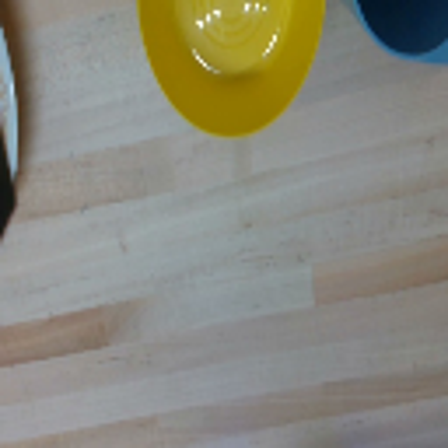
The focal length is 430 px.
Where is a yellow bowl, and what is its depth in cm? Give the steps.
Pixel: (229, 68)
Endpoints: (155, 68), (309, 68)
Span in pixels = 309 - 155 = 154 px
Actual span ~ 10.4 cm
Depth = focal length * actual span / span in pixels = 430 * 10.4 / 154 = 29.0 cm
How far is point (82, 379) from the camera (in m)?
0.42
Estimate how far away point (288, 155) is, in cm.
34.7
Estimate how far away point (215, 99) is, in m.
0.31
